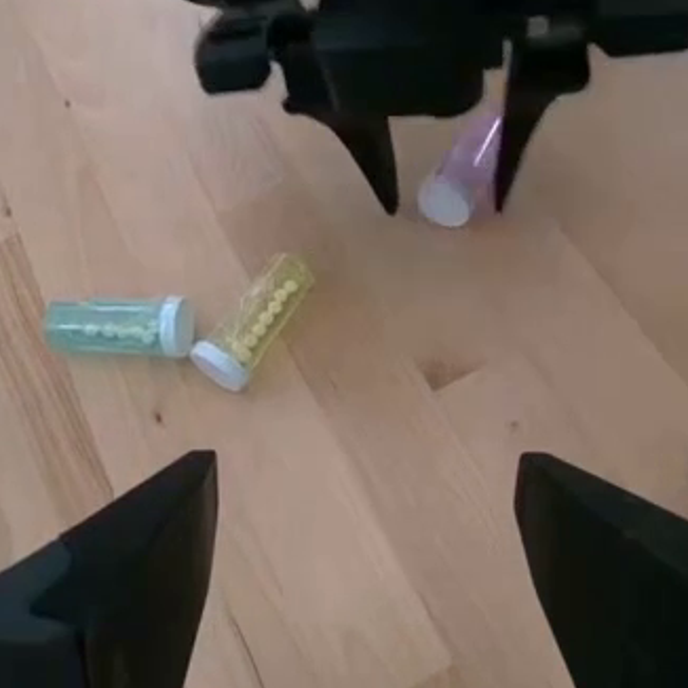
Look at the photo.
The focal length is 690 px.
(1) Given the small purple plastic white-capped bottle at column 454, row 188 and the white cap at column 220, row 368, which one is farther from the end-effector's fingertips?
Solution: The small purple plastic white-capped bottle
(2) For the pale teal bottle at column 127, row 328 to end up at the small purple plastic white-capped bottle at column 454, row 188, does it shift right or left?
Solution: Right
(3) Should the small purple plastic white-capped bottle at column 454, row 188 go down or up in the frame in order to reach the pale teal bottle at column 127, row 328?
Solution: Down
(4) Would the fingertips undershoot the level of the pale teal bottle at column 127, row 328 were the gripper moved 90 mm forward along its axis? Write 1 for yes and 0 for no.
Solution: 1
